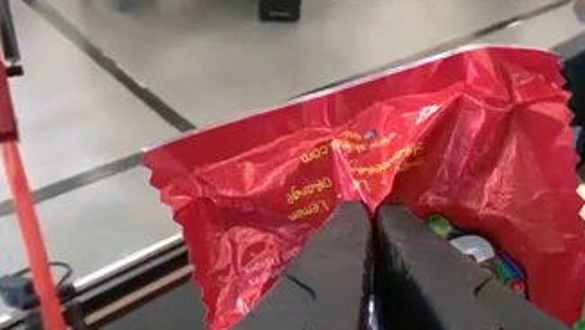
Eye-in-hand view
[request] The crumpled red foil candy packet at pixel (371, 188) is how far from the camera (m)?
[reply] Approx. 0.110 m
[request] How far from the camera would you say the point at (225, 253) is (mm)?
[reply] Approx. 121 mm
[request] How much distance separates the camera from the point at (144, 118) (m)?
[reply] Approx. 2.491 m
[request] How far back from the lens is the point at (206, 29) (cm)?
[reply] Approx. 332.8 cm
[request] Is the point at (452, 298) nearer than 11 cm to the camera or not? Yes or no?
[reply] Yes
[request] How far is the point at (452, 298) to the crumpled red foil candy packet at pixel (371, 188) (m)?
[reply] Approx. 0.043 m
